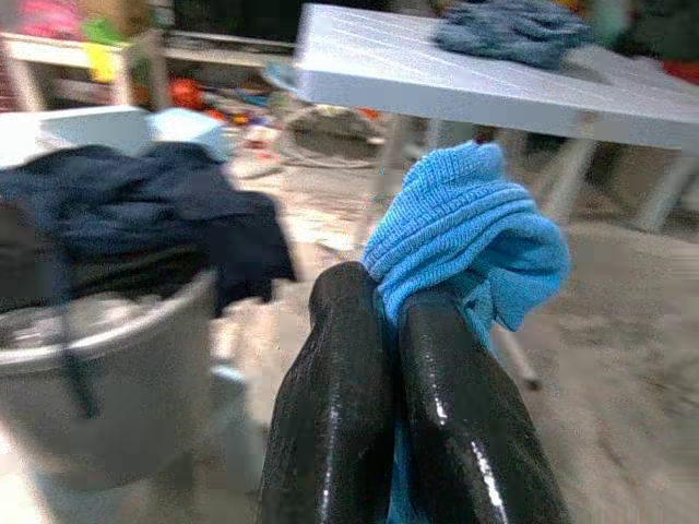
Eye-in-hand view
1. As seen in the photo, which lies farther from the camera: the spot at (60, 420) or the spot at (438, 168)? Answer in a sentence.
As for the spot at (60, 420) and the spot at (438, 168), the farther away is the spot at (60, 420).
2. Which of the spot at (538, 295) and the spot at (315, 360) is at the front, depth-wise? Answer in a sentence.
Of the spot at (538, 295) and the spot at (315, 360), the shallower in depth is the spot at (315, 360).
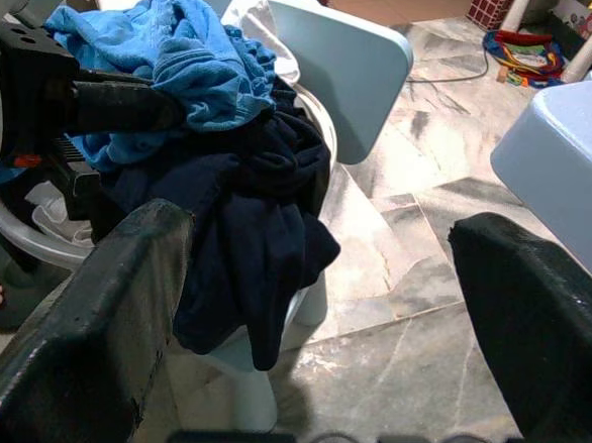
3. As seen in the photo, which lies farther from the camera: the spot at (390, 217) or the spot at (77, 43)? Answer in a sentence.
As for the spot at (390, 217) and the spot at (77, 43), the farther away is the spot at (390, 217).
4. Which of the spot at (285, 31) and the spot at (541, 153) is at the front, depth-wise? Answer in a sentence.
Of the spot at (285, 31) and the spot at (541, 153), the shallower in depth is the spot at (541, 153).
